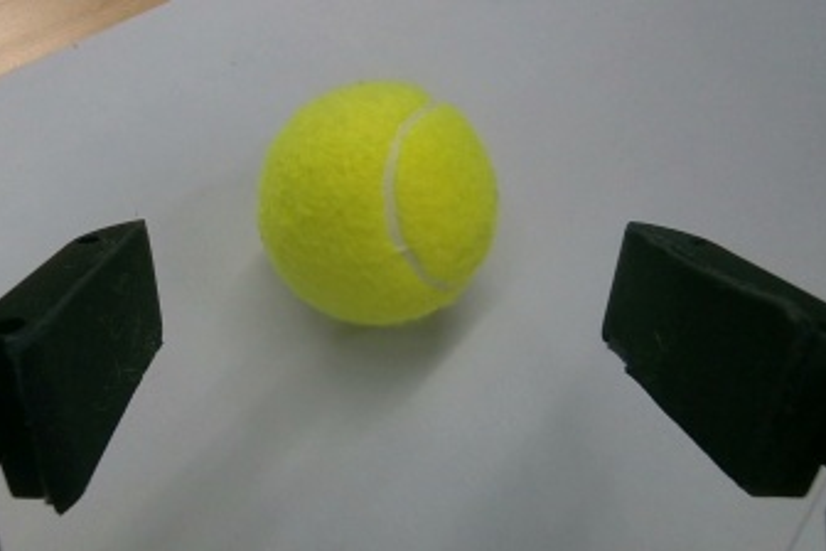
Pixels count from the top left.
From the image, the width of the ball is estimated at 60 millimeters.
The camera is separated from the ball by 120 millimeters.
